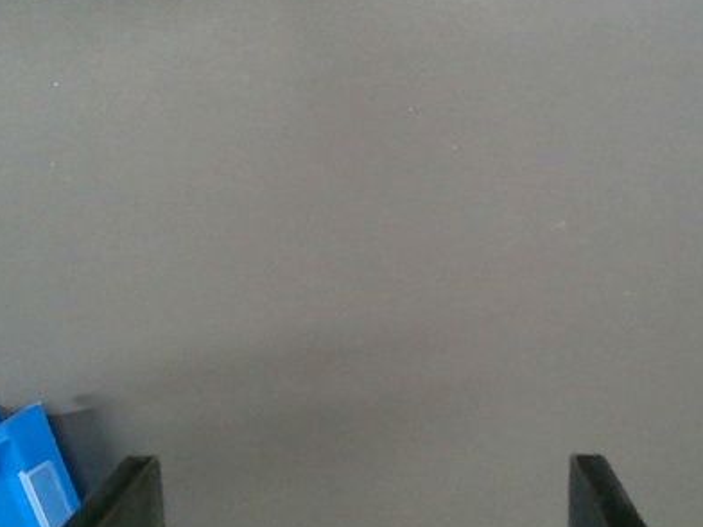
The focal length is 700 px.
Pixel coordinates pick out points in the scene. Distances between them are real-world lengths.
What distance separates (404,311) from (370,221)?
87mm

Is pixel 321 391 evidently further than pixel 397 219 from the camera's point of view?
Yes

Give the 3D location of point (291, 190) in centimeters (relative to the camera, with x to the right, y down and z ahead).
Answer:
(-5.2, -6.4, 61.2)

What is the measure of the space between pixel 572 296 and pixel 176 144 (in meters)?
0.37

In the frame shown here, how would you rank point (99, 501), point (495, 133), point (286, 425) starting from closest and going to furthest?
point (99, 501)
point (495, 133)
point (286, 425)

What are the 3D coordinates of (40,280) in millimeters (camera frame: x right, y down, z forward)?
(-284, 15, 654)

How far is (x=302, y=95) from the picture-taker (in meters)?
0.59

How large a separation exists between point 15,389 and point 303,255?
309 millimetres

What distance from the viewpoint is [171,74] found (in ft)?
1.97

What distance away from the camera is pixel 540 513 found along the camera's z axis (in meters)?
0.66

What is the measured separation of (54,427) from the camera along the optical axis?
2.249 ft

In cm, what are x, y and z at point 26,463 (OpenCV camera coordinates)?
(-28.3, 17.4, 62.8)

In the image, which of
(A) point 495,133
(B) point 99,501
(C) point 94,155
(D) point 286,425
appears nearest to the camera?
(B) point 99,501

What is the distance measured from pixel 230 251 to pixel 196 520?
0.27 meters

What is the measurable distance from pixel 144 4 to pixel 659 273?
0.50 m

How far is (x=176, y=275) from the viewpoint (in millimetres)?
640

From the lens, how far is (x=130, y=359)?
2.174 feet

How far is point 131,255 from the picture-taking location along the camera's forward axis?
64.0 cm

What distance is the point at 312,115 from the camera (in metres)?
0.60

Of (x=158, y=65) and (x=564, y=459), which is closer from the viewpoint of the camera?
(x=158, y=65)

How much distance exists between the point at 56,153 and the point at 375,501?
434 millimetres

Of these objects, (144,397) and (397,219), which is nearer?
(397,219)

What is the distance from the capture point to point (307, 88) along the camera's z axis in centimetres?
59.1
